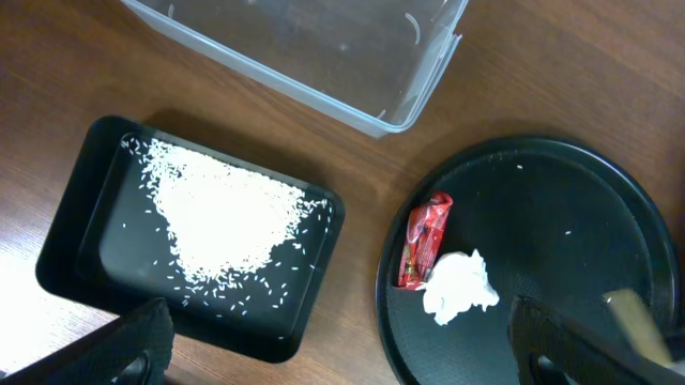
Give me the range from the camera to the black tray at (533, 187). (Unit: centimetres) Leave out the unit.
41.4
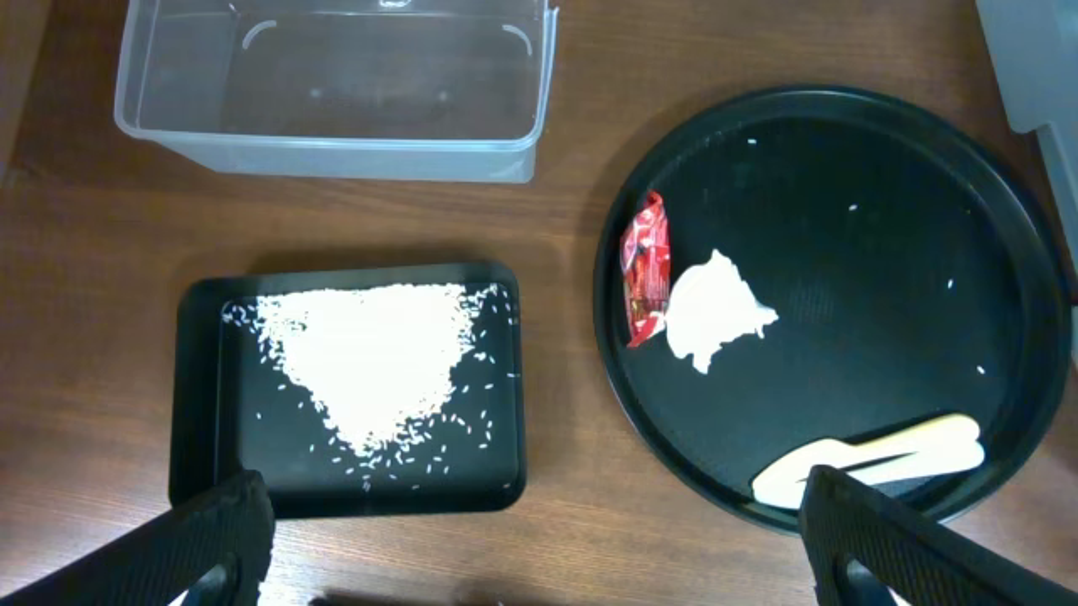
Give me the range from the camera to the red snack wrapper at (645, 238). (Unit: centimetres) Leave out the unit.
42.1
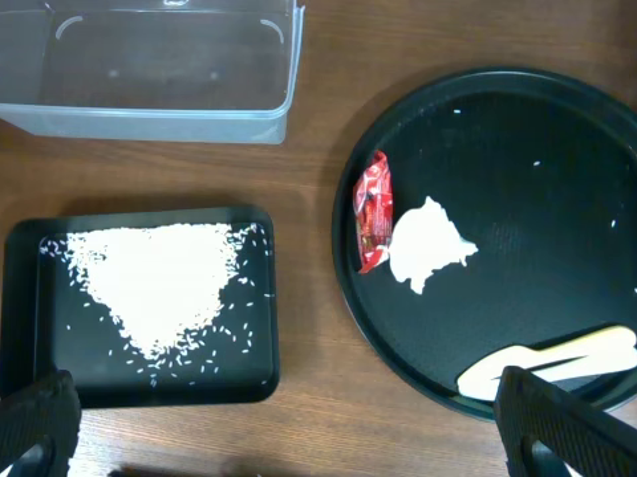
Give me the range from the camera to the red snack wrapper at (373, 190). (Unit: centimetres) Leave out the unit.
42.2
